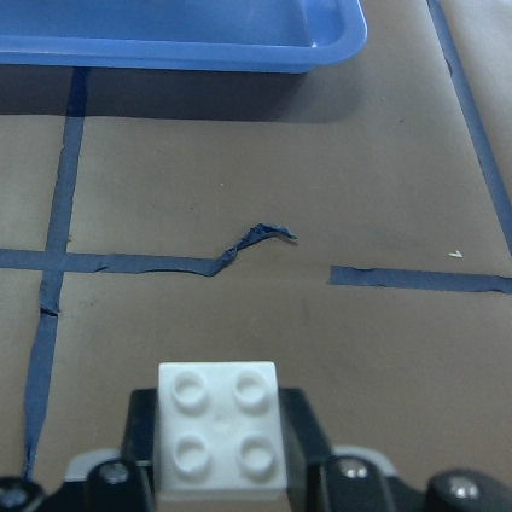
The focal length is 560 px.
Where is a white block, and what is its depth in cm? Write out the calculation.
Pixel: (217, 442)
Edges: (156, 431), (280, 431)
Size in the image = 280 - 156 = 124 px
True size ~ 2.9 cm
Distance from the camera = focal length * true size / size in the image = 560 * 2.9 / 124 = 13.1 cm
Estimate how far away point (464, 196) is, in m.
0.312
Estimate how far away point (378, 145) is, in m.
0.326
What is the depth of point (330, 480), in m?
0.108
